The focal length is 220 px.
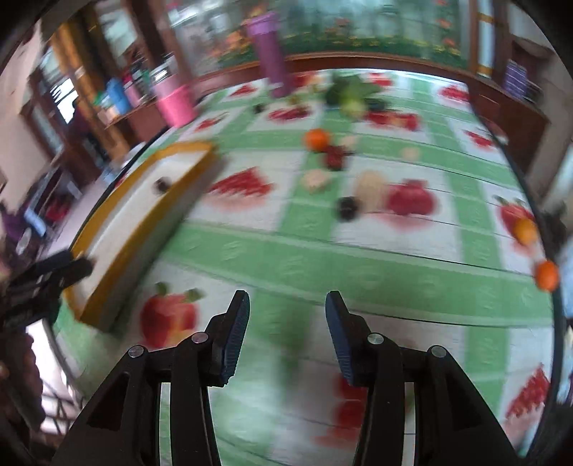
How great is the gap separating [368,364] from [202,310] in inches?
6.34

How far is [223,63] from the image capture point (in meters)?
1.02

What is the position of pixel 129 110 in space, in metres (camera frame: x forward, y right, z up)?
(1.215, -1.247, 1.034)

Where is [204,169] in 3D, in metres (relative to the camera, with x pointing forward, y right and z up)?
(0.263, -0.105, 0.091)

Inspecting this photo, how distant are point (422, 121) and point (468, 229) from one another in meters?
0.25

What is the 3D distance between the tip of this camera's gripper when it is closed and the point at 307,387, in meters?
0.07

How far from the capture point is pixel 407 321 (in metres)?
0.15

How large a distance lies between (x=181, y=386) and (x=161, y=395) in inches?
6.23

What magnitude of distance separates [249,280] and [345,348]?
0.435 ft

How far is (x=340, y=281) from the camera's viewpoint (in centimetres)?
17.8

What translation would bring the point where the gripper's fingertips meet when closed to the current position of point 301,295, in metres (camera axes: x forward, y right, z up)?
(0.050, 0.012, -0.010)

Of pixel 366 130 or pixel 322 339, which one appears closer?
pixel 322 339

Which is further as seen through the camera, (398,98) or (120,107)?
(120,107)

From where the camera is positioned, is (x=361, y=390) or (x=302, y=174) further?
(x=302, y=174)

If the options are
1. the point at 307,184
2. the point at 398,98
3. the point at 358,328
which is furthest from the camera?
the point at 398,98

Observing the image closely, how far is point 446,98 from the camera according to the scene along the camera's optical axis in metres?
0.34

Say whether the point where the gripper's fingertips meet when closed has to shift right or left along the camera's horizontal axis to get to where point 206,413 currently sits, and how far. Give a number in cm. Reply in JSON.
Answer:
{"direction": "left", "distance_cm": 2.3}

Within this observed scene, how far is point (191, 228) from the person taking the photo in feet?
0.82

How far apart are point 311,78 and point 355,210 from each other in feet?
1.52

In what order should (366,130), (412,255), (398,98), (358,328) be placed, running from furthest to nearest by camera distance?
(398,98)
(366,130)
(412,255)
(358,328)

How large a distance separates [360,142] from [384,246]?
174 mm

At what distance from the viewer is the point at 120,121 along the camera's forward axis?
144.0cm

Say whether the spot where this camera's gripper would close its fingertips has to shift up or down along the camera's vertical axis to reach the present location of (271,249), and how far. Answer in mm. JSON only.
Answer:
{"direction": "up", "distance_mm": 27}

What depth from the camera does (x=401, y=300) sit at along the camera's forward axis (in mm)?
157

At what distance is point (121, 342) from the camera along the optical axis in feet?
0.58

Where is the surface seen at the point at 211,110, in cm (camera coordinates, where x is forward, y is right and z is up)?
(49.4, -19.5, 34.2)

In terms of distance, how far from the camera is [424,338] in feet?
0.44
